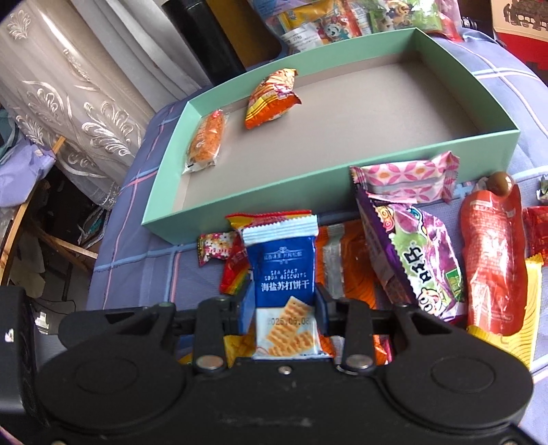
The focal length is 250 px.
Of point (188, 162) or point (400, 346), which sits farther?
point (188, 162)

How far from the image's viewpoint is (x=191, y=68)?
1.547 ft

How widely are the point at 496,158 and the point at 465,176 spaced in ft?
0.117

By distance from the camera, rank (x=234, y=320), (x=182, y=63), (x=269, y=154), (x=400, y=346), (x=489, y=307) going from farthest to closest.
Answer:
(x=182, y=63), (x=269, y=154), (x=489, y=307), (x=234, y=320), (x=400, y=346)

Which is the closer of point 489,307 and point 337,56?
point 489,307

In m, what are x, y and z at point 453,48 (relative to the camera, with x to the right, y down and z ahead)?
(0.279, -0.289, 0.267)

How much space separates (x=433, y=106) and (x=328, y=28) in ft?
0.726

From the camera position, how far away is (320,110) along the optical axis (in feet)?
0.996

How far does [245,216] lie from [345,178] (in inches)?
3.75

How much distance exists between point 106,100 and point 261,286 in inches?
25.08

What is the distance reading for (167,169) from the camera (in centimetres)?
30.7

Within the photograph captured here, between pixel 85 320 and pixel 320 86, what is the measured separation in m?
0.398

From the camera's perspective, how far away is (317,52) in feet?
0.986

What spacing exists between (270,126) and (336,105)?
0.303 feet

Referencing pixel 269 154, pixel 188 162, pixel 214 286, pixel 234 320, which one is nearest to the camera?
pixel 234 320

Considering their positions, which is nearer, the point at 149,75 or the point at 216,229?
the point at 216,229

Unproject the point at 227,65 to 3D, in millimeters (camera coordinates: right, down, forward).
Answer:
(-94, -269, 362)

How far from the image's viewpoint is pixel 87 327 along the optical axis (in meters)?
0.146

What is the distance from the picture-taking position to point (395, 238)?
13.0 centimetres

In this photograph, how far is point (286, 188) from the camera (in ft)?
0.661

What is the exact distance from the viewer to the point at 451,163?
15.2cm

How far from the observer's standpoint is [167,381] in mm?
45

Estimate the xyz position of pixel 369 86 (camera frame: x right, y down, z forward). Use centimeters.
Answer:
(11.7, -18.8, 29.3)
